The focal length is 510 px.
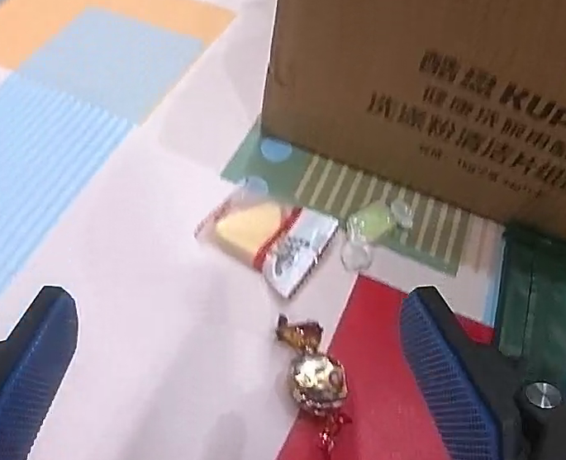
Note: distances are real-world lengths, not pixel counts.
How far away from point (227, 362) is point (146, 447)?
51mm

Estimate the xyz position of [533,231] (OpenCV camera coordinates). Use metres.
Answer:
(0.141, 0.005, 0.261)

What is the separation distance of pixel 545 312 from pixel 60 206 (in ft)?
0.836

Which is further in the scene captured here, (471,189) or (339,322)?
(471,189)

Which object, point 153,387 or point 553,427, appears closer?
point 553,427

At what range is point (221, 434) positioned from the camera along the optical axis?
7.84 inches

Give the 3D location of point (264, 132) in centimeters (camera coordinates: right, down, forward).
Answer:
(-1.0, -5.4, 27.9)

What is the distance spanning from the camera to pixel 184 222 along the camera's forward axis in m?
0.249

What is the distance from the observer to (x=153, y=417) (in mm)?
199

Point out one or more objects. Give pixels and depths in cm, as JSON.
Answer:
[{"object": "small pale green wrapped sweet", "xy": [371, 225], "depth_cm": 24.9}, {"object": "rug", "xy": [78, 111], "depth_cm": 27.6}]

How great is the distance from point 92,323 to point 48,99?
0.149 m

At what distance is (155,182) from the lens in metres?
0.259

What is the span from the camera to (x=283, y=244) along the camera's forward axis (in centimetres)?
23.9

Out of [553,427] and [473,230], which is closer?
[553,427]

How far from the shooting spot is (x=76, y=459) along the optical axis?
0.601 ft

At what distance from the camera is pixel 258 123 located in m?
0.288

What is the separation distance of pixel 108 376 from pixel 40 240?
0.078 m

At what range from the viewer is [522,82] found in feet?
0.616
